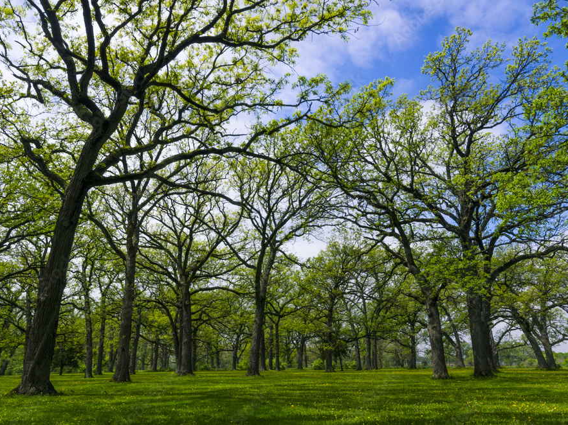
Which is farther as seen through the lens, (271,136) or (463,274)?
(463,274)

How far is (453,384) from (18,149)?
78.7ft

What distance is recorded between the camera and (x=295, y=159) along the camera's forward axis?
1294 centimetres

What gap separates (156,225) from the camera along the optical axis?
31345 mm

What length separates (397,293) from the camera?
22144 mm

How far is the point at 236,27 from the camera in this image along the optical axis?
13.2m

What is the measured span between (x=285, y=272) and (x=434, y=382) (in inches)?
1080

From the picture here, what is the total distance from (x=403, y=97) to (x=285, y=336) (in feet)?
158

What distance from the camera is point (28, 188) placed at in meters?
18.8

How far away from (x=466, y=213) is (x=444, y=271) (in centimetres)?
668

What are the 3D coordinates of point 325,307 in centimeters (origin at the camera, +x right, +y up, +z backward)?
(523, -1183, -4139)

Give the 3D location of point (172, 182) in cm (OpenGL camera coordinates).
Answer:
(-409, 109, -1211)

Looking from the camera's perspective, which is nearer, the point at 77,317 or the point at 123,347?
the point at 123,347

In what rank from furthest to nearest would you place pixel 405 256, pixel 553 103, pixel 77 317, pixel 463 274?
pixel 77 317 > pixel 405 256 > pixel 463 274 > pixel 553 103

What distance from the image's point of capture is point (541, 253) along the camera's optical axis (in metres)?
18.9

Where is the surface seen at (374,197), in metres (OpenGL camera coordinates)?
(5.48, 0.91, -20.03)

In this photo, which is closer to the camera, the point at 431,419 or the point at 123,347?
the point at 431,419

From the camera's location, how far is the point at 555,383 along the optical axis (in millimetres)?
16879

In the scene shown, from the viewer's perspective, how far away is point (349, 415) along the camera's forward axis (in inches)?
319

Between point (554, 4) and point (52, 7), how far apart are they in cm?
1741

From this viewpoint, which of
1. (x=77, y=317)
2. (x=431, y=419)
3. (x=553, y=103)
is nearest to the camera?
(x=431, y=419)

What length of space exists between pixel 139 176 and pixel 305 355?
76.1m

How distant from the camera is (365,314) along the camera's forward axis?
39.7 meters
